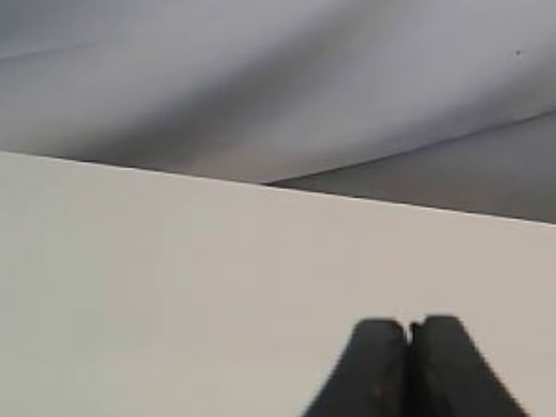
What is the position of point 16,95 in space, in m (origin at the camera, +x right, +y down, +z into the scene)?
(-0.255, -0.112, 0.958)

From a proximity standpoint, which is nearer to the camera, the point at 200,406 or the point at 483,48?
the point at 200,406

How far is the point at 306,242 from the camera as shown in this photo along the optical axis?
25.20 inches

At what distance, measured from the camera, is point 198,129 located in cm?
95.7

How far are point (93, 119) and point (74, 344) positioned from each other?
18.90 inches

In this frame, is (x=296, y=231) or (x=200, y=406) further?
(x=296, y=231)

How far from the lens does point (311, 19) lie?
2.957 ft

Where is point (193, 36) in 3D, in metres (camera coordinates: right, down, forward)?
(-0.082, -0.167, 0.916)

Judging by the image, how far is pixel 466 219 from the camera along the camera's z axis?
2.297ft

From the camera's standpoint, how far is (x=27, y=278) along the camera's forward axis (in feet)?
1.872

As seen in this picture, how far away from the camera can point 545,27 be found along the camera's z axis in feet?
2.922

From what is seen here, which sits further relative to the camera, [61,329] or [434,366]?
[61,329]

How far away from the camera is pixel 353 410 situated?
9.1 cm

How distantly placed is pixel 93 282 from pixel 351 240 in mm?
178

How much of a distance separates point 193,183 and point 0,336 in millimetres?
225

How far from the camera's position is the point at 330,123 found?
94.8 centimetres

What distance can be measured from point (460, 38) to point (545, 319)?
15.90 inches

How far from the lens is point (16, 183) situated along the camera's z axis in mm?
680

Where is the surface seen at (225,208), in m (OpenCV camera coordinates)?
(-0.037, 0.000, 0.677)

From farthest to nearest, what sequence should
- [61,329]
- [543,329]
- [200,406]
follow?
[543,329]
[61,329]
[200,406]

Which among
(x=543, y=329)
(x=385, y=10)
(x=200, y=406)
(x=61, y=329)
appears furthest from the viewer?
(x=385, y=10)

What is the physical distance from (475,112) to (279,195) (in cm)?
31.9

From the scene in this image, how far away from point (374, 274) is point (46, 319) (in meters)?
0.203
